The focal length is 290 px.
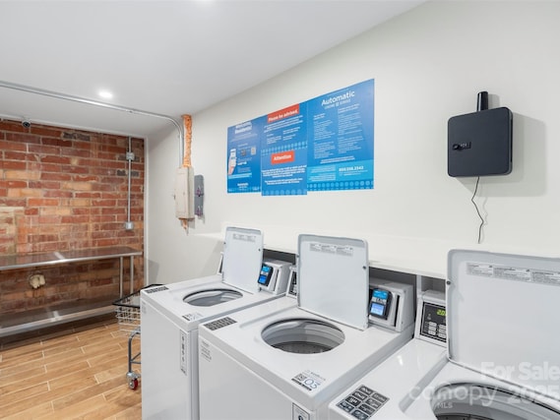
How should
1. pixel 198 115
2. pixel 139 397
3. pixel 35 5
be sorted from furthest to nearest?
1. pixel 198 115
2. pixel 139 397
3. pixel 35 5

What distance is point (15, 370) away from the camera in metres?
2.31

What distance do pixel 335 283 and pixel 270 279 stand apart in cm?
47

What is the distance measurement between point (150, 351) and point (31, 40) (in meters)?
1.85

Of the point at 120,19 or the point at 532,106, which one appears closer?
the point at 532,106

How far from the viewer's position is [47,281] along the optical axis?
3157mm

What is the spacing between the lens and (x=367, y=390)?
34.0 inches

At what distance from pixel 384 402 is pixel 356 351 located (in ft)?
0.80

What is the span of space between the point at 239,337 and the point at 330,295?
48 centimetres

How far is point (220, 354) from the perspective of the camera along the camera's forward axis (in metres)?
1.12

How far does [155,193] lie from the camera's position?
3.60 m

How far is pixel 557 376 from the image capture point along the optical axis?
881 mm

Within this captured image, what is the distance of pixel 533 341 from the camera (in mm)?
929

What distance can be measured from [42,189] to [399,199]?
11.7 feet

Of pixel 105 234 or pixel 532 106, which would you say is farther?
pixel 105 234

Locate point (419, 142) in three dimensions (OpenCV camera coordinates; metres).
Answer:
(0.64, -0.31, 1.37)

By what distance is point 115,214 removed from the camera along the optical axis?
11.8ft

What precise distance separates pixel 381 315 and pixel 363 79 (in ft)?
3.87

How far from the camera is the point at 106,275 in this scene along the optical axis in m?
3.55

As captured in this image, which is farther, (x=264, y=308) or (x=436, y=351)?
(x=264, y=308)

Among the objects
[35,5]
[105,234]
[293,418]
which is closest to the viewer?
[293,418]

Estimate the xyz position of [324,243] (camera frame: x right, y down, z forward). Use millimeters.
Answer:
(215, 165, 1448)

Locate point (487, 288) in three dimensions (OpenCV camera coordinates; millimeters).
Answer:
(696, 265, 1016)
